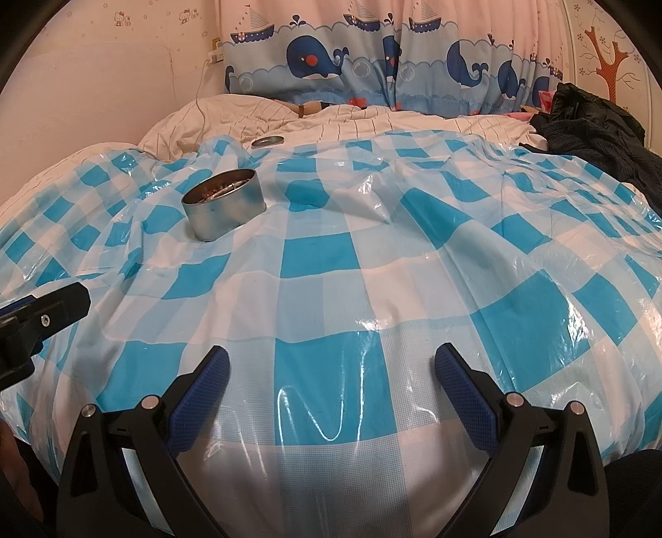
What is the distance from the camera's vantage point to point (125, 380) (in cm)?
10.3

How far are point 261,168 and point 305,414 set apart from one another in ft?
1.28

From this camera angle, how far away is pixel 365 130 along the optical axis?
2.225 feet

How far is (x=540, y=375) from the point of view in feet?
0.28

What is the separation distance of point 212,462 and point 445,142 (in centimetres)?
57.9

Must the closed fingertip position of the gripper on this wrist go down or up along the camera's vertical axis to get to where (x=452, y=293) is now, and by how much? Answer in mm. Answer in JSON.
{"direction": "up", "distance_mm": 27}

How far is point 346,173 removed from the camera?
31.3 cm

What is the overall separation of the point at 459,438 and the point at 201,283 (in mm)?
203

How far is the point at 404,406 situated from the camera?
99 mm

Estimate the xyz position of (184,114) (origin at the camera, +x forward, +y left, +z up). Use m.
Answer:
(0.683, 0.552, 0.608)

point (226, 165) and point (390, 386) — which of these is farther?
point (226, 165)

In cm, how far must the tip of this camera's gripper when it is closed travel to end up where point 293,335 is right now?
2.2

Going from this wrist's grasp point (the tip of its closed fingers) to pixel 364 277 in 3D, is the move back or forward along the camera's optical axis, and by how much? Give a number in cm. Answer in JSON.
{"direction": "forward", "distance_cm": 3.6}

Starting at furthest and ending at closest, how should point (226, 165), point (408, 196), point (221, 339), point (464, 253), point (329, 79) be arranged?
point (329, 79), point (226, 165), point (408, 196), point (464, 253), point (221, 339)

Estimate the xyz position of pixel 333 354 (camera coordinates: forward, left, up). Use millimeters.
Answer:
(121, -1, -38)

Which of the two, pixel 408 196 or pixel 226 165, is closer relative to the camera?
pixel 408 196

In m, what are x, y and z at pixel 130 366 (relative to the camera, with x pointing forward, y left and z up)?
(0.112, 0.123, -0.054)

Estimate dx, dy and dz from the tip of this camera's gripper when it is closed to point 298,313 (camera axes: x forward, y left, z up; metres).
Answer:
(0.015, 0.021, 0.016)

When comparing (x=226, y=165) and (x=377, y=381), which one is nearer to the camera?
(x=377, y=381)

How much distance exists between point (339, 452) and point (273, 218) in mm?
214

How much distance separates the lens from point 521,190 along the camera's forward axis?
244 mm

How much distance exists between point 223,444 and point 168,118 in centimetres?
110.7

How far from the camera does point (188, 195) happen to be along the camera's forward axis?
27.2 centimetres

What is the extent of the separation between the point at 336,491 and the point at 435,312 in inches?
4.07

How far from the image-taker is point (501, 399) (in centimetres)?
6.4

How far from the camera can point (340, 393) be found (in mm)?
107

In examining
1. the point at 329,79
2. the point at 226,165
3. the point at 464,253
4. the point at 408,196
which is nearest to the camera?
the point at 464,253
